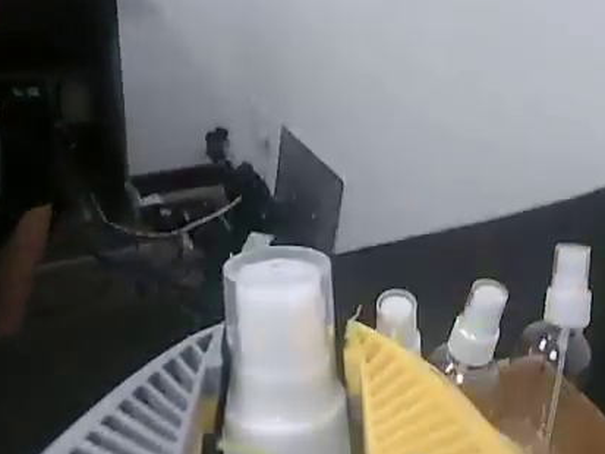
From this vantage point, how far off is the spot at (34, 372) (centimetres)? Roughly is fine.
43 cm

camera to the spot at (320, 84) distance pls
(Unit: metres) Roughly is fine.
1.28 m

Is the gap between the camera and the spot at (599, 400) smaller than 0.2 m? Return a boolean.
False

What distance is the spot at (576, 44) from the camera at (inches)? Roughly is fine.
30 in

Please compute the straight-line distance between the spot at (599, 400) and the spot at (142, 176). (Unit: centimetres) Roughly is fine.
148 cm

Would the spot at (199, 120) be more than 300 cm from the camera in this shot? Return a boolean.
False

